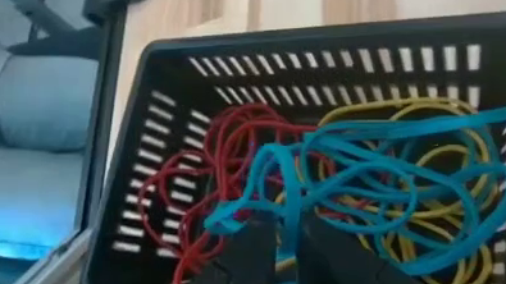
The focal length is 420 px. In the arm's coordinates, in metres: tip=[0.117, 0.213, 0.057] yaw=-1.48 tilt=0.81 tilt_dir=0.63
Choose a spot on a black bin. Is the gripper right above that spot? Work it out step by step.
Black bin: pixel (487, 59)
Where the gripper would land: (357, 248)
Error right in the picture ≈ 0.055 m
Error up in the picture ≈ 0.054 m
Picture right, in the arm's axes = (cos(yaw), sin(yaw)) = (cos(-1.48), sin(-1.48)) = (0.091, -0.996)
Picture up, in the arm's axes = (-sin(yaw), cos(yaw)) = (0.996, 0.091)
Move = error right × picture right + error up × picture up = 0.055 × (0.091, -0.996) + 0.054 × (0.996, 0.091) = (0.059, -0.050) m
Goal = tip + move = (0.117, 0.213) + (0.059, -0.050) = (0.176, 0.163) m
Length of the move = √(0.059² + (-0.050)²) = 0.077 m
Lined up (within 0.02 m)? 0.077 ≥ 0.02, so no
